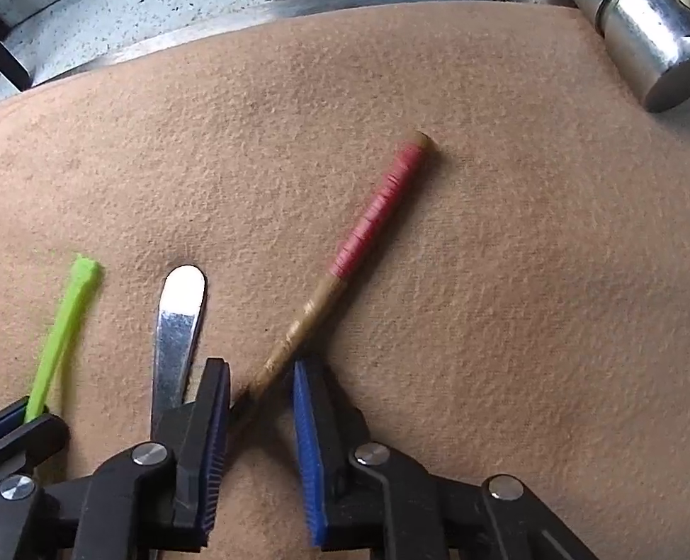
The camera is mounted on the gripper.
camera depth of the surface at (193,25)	21 centimeters
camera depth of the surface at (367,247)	12 centimeters
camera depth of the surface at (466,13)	13 centimeters
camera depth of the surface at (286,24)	14 centimeters
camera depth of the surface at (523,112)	12 centimeters
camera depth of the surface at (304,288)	13 centimeters
